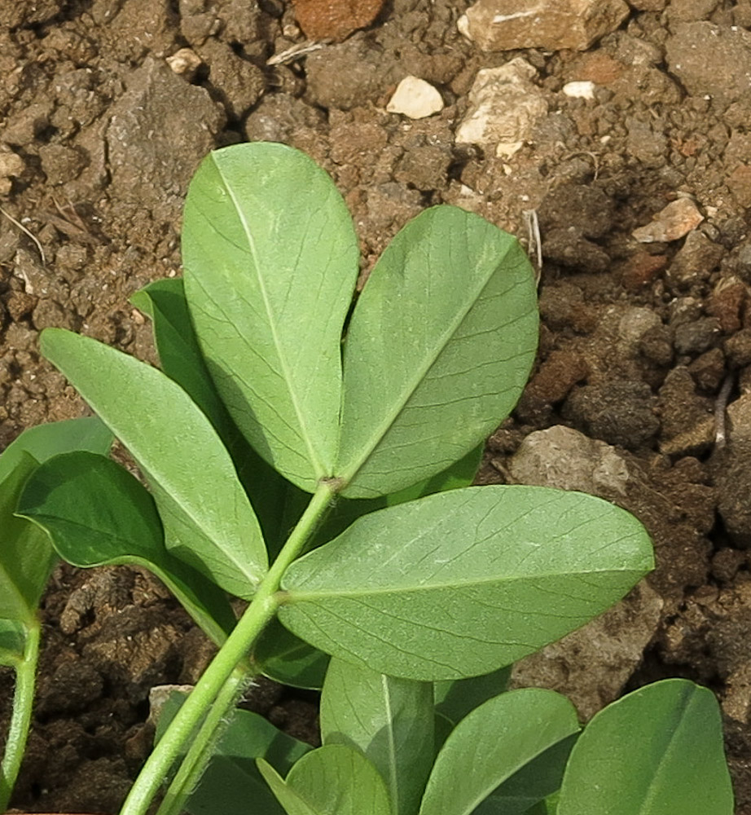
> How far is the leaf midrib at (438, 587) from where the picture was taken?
23.9 cm
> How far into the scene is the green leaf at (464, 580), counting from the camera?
23.8 cm
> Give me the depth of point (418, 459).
25.1 cm
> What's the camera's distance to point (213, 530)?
24.9 cm
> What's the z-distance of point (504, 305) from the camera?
24.8 cm
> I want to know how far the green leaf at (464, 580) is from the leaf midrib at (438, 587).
0.4 cm
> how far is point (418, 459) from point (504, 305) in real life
2.4 cm
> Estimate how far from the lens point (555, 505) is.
23.7 cm
